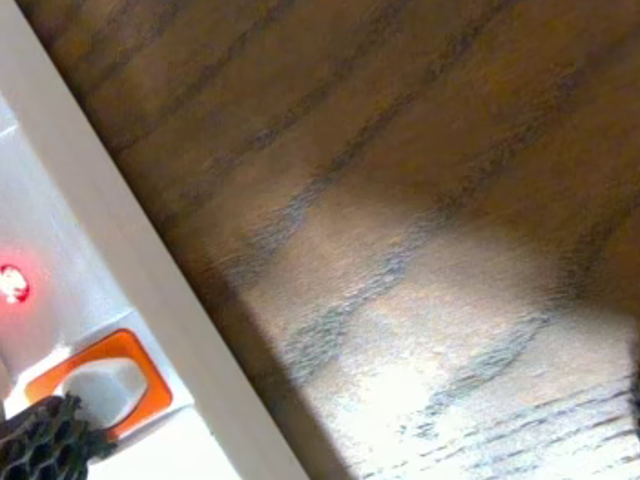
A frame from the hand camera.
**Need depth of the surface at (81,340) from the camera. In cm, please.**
10.1 centimetres

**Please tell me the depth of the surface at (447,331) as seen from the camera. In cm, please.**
10.5 centimetres

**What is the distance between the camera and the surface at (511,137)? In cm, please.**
9.2 centimetres

